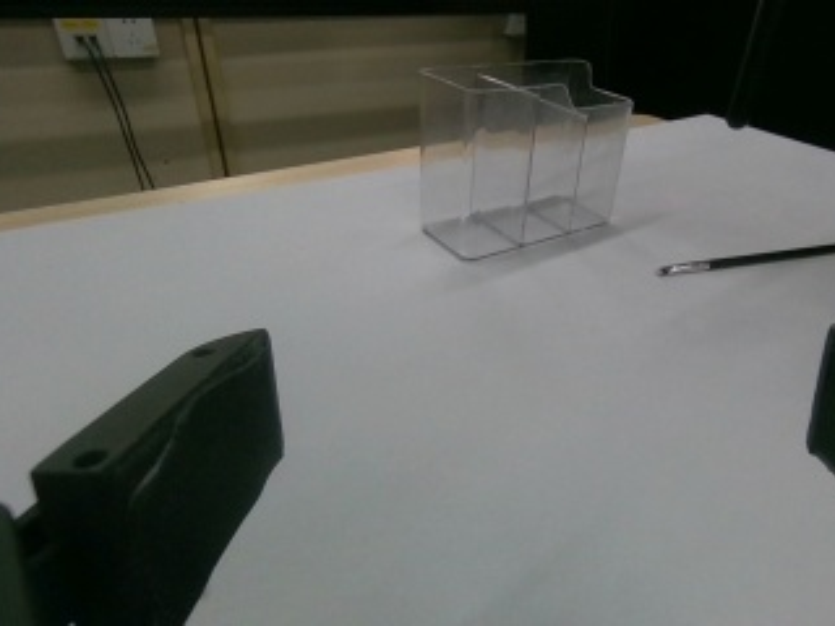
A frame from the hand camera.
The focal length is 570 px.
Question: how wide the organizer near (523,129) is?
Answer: 130 millimeters

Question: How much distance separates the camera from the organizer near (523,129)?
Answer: 315 millimeters

